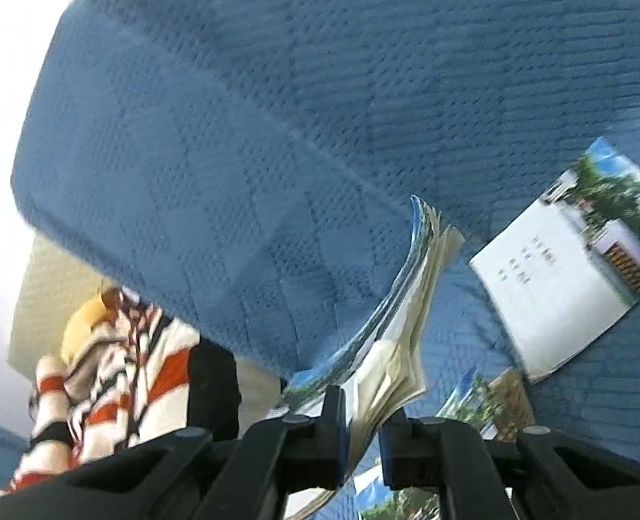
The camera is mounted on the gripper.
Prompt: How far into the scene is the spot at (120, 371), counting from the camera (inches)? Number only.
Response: 43.8

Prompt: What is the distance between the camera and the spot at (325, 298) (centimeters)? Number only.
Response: 58.4

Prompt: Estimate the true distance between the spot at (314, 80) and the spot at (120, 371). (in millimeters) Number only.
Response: 970

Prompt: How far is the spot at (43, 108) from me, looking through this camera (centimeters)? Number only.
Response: 46.1

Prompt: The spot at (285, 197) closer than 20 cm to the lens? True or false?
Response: False.

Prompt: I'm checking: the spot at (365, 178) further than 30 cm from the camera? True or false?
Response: True.

